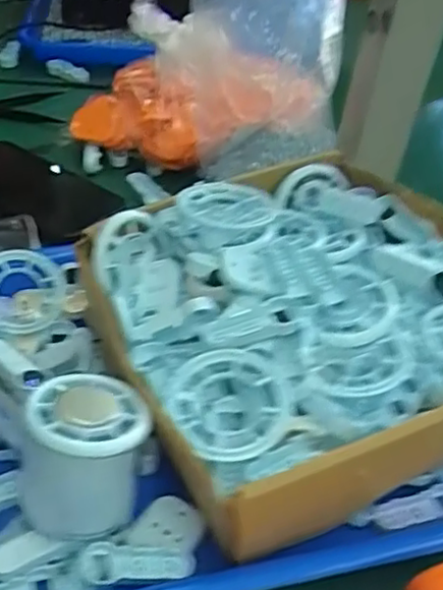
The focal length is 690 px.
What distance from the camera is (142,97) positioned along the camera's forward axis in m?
0.61

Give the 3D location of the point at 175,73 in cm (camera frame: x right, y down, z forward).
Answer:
(-4.0, -19.4, 59.8)

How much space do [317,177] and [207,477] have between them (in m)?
0.22

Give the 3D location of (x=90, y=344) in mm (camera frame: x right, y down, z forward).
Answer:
(-82, 31, 429)

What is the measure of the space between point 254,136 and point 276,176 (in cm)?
13.9

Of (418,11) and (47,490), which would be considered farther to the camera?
(418,11)

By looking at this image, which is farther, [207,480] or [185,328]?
[185,328]

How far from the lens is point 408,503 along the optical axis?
372 mm

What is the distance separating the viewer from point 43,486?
360mm

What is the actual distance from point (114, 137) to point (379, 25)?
23.1cm

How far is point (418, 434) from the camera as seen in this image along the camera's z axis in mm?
307

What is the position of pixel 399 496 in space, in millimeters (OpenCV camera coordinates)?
(92, 105, 369)

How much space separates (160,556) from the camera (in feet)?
1.09

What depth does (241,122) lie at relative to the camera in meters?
0.55

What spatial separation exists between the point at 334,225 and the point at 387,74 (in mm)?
120

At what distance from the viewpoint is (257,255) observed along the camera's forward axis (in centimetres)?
38.7

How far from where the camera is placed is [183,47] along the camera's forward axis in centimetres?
58.4

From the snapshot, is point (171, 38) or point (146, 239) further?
point (171, 38)

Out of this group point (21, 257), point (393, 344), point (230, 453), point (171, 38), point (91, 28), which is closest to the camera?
point (230, 453)

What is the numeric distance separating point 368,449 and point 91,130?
1.279 feet

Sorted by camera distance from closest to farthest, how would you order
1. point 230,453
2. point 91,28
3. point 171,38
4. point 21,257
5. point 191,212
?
point 230,453 → point 191,212 → point 21,257 → point 171,38 → point 91,28

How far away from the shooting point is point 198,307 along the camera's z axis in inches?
14.08
